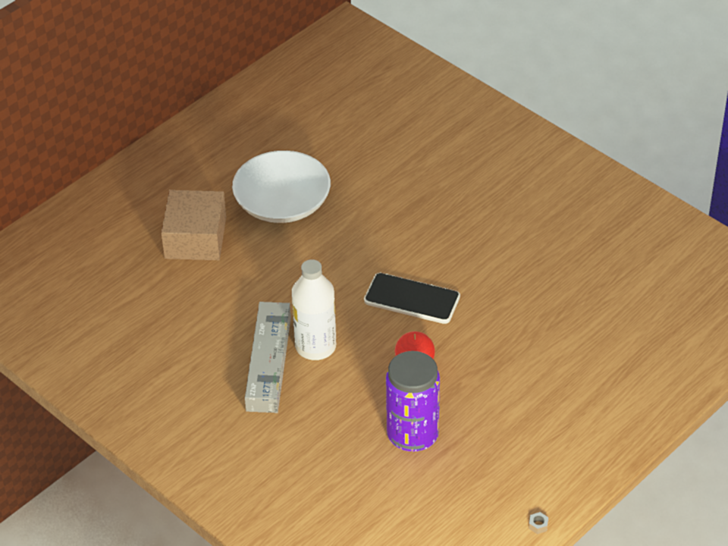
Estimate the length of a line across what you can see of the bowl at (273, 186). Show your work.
True span ≈ 16.0 cm
Opposite edges: (233, 186), (329, 186)
Span in pixels = 329 - 233 = 96 px
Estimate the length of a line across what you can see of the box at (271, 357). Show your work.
True span ≈ 5.2 cm
Opposite edges: (251, 355), (284, 359)
Span in pixels = √((284 - 251)² + (359 - 355)²) = 33 px
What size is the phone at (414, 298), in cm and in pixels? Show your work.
True span ≈ 14.4 cm
Opposite edges: (369, 287), (455, 308)
Span in pixels = √((455 - 369)² + (308 - 287)²) = 89 px
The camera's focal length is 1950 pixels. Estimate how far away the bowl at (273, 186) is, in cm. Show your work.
Distance from the camera = focal length × true span / span in pixels = 1950 × 16.0 / 96 = 325.0 cm
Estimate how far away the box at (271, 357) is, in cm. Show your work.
Distance from the camera = focal length × true span / span in pixels = 1950 × 5.2 / 33 = 307.3 cm
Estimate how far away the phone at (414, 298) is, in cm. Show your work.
Distance from the camera = focal length × true span / span in pixels = 1950 × 14.4 / 89 = 315.5 cm
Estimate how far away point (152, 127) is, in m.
3.389
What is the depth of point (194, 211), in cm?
316.4
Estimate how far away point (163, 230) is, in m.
3.137
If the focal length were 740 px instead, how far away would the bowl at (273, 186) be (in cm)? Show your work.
Distance from the camera = focal length × true span / span in pixels = 740 × 16.0 / 96 = 123.3 cm
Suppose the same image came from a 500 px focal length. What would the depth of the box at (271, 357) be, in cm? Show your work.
Distance from the camera = focal length × true span / span in pixels = 500 × 5.2 / 33 = 78.8 cm
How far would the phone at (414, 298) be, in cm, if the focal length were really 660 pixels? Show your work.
Distance from the camera = focal length × true span / span in pixels = 660 × 14.4 / 89 = 106.8 cm
